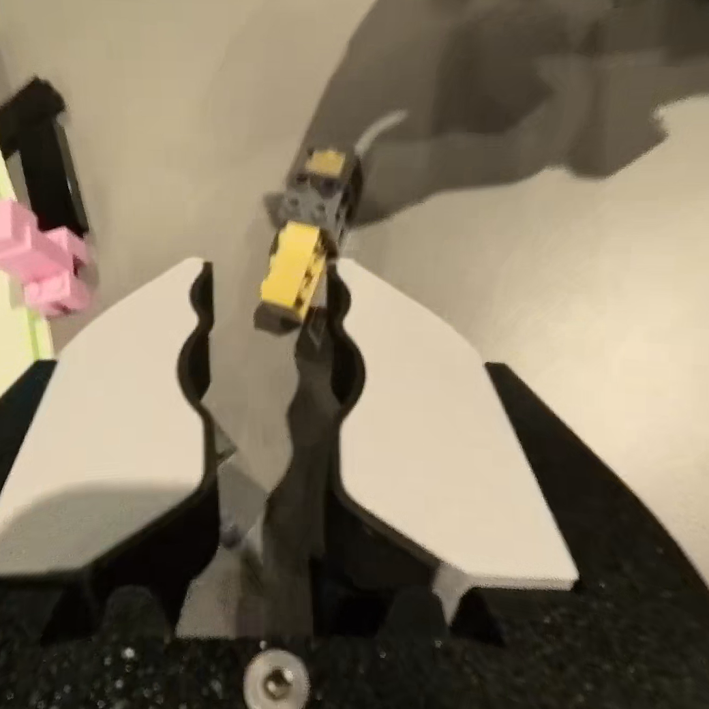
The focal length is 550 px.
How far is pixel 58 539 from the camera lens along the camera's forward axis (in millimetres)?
63

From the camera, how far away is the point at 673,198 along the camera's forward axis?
0.168 meters

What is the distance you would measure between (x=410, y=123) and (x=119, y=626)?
6.54 inches

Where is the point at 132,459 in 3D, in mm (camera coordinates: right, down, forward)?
(-31, 14, 74)

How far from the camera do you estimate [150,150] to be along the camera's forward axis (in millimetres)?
183

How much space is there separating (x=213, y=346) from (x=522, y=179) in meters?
0.107

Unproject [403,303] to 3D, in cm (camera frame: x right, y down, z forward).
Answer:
(0.9, -1.1, 11.3)

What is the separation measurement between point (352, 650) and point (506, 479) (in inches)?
1.32

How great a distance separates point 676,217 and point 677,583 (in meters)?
0.126

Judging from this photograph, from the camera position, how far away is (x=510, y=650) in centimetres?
6.2

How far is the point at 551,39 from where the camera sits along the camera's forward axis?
18.2 cm

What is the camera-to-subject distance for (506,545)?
7.2cm

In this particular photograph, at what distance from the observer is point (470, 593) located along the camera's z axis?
0.068 m

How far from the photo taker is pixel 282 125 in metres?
0.182

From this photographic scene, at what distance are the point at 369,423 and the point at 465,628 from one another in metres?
0.028

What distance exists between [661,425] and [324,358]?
8.7 centimetres

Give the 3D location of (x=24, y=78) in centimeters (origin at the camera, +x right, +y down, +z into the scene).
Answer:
(-13.3, -11.1, 19.4)

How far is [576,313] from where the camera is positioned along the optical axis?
0.533 ft
